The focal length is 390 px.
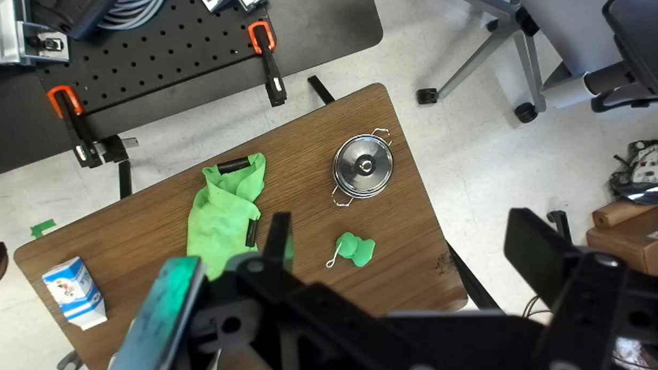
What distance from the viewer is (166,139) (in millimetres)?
1286

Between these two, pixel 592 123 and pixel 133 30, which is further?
pixel 592 123

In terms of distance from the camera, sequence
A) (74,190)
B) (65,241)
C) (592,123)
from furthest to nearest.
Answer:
(592,123)
(74,190)
(65,241)

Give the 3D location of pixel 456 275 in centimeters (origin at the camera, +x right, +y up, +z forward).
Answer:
(23.7, -16.8, 73.1)

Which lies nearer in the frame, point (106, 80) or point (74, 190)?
point (106, 80)

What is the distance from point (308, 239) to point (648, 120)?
1.55m

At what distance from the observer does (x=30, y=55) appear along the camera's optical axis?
47.7 cm

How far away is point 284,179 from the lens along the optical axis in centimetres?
64.7

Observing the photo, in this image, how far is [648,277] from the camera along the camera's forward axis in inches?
4.64

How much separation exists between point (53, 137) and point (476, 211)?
4.231 ft

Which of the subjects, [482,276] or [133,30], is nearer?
[133,30]

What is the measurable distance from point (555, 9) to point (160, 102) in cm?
72.6

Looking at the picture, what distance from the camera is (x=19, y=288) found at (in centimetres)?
125.1

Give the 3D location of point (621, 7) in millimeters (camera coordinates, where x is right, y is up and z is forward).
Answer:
(398, 242, 530)

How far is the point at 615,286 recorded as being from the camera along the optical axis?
10.2 centimetres

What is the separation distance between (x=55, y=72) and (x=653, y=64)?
31.76 inches

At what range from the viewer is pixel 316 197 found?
66.0 cm

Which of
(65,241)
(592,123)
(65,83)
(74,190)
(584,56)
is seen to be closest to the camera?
(65,83)

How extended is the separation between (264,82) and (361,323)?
544 millimetres

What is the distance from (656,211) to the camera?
149.4cm

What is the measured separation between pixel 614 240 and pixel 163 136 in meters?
1.62

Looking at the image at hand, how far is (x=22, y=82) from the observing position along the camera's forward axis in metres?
0.53

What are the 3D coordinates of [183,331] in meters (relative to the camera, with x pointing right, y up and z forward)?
(-0.033, -0.033, 0.089)
